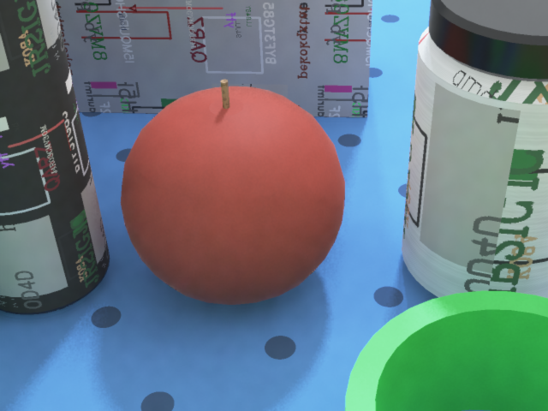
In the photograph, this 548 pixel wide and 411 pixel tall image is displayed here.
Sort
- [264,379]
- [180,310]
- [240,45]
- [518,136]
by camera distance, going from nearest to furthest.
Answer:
[518,136], [264,379], [180,310], [240,45]

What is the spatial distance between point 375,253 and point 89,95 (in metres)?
0.181

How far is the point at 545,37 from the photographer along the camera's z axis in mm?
234

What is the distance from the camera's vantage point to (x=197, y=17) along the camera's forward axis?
39.0 centimetres

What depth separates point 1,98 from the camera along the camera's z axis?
0.253m

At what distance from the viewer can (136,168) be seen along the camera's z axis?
0.282m

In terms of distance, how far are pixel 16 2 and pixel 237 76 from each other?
176 mm

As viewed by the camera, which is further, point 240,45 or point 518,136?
point 240,45

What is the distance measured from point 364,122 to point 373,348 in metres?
0.200

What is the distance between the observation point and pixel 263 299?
11.59 inches

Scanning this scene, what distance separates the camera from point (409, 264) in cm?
31.6

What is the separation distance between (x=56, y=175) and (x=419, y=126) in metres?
0.127

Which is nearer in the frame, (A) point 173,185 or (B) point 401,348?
(B) point 401,348

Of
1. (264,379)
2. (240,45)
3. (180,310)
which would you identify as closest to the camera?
(264,379)

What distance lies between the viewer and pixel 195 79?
1.350 ft

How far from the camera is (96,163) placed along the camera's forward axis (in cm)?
39.4

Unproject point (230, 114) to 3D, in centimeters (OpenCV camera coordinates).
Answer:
(-1.5, -3.1, 27.9)

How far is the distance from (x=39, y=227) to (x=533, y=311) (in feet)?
0.550

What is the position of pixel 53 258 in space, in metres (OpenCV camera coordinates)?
(-0.081, 0.019, 0.297)

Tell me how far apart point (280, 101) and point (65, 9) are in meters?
0.156

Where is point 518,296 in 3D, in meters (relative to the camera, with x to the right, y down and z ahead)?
(0.074, 0.028, 0.247)

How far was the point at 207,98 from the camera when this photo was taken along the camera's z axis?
11.38 inches

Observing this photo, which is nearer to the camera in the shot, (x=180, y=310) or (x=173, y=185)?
(x=173, y=185)
